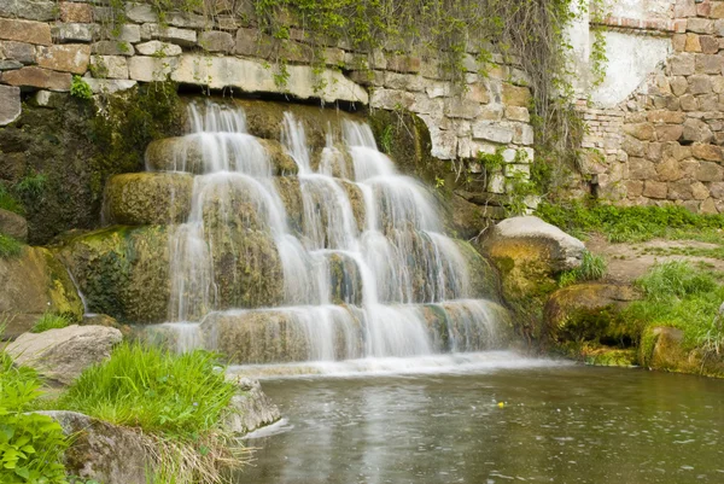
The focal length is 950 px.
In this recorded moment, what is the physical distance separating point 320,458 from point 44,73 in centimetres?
610

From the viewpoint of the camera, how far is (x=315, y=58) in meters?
11.6

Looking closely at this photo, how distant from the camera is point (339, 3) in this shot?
1158 centimetres

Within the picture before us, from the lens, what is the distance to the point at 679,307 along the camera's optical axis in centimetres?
970

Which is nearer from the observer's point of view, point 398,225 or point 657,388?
point 657,388

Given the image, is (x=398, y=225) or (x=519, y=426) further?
(x=398, y=225)

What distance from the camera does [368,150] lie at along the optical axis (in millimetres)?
11711

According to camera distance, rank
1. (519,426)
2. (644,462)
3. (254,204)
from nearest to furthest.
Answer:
(644,462) → (519,426) → (254,204)

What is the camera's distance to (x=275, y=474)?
507 cm

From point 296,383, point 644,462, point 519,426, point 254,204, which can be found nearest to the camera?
point 644,462

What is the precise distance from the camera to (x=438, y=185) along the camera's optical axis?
40.6 feet

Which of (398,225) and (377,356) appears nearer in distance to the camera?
(377,356)

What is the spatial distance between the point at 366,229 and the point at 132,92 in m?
2.98

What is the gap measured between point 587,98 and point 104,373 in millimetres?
10243

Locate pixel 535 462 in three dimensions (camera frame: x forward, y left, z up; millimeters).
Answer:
(5410, -988, -1260)

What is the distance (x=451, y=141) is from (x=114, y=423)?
8.67 metres

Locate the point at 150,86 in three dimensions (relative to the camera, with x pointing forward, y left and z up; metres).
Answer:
(10.45, 2.34, 1.72)

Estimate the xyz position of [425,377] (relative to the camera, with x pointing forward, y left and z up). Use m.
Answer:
(8.63, -0.58, -1.23)

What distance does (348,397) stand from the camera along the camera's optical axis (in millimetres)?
7371

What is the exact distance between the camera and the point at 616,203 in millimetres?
14094

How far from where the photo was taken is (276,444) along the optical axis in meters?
5.73

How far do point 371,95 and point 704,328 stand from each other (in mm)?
5122

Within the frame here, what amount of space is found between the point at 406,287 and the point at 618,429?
424 centimetres
